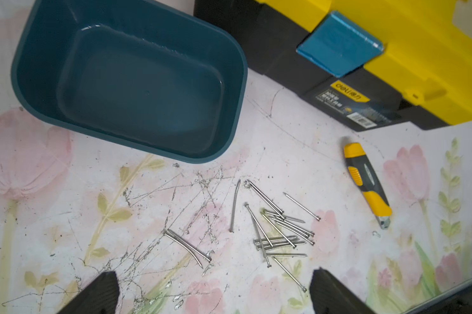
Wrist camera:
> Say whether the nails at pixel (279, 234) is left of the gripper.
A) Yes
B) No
B
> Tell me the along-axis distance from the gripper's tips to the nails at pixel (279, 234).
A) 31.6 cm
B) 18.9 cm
B
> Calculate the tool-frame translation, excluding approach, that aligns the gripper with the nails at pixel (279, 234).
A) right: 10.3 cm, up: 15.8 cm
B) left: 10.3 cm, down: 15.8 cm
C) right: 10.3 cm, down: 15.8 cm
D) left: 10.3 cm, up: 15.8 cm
C
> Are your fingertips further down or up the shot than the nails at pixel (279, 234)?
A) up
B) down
B
